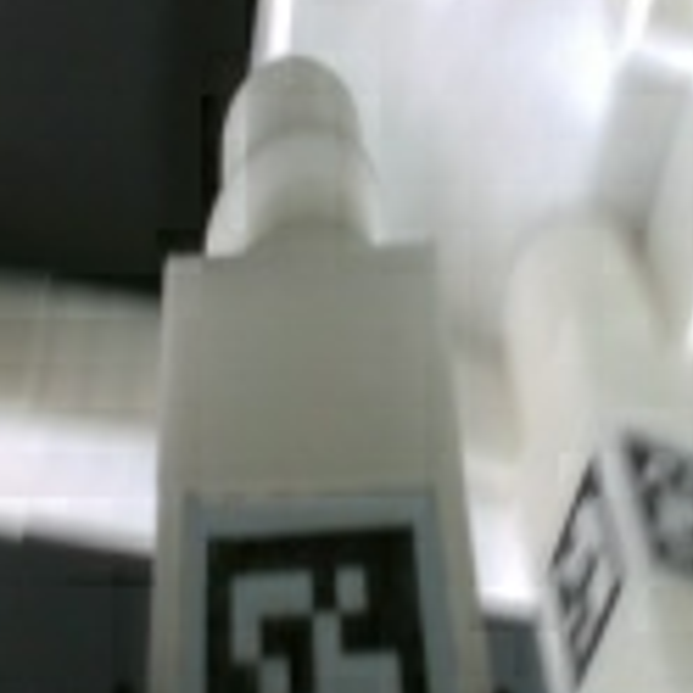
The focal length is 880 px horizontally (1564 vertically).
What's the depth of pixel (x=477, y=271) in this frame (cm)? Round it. The camera is 22 cm from pixel (x=477, y=271).
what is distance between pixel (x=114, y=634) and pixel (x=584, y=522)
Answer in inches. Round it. About 6 in, straight-line.
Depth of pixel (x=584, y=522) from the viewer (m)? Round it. Approximately 0.18 m.
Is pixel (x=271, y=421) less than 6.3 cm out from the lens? Nope.
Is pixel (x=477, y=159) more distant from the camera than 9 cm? Yep.
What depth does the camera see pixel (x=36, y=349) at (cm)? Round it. Pixel (x=36, y=349) sits about 21 cm away.
